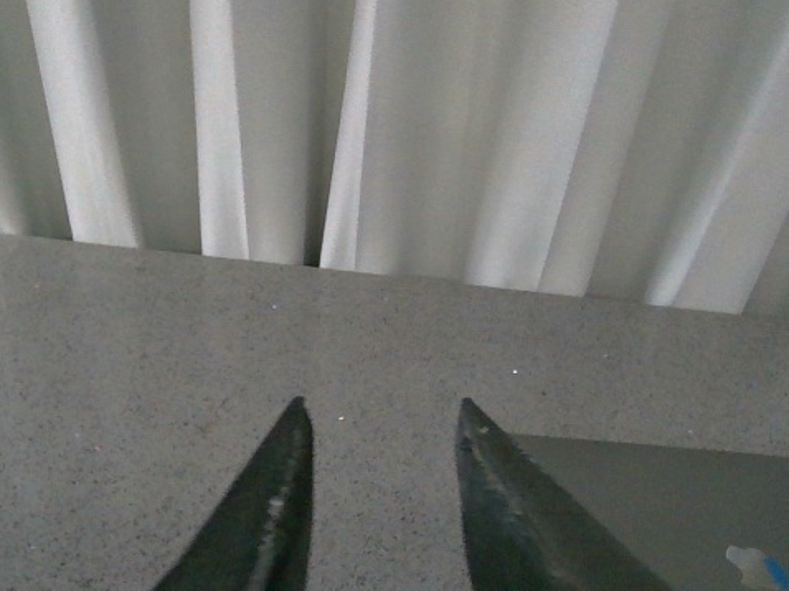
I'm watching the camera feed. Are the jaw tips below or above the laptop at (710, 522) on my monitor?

Above.

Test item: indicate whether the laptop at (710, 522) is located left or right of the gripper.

Right.

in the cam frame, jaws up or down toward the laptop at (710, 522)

Down.

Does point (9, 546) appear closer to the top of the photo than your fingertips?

No.

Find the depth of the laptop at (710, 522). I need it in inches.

Approximately 17.1 inches.

